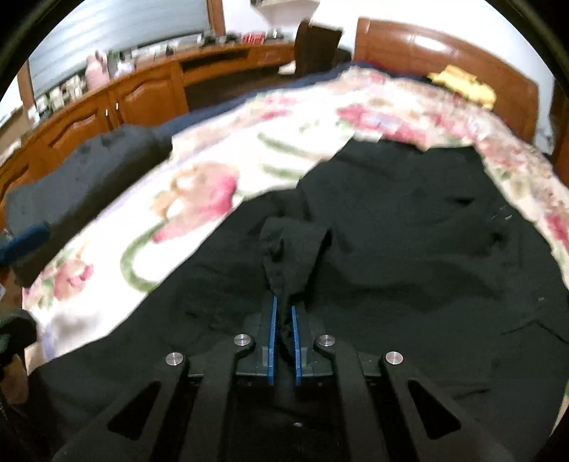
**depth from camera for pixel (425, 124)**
46.2 centimetres

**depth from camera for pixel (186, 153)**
32.9 centimetres

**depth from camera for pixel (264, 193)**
21.9 centimetres

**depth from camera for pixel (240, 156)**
30.7 centimetres

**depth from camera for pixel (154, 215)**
22.7 centimetres

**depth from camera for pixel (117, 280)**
16.8 centimetres

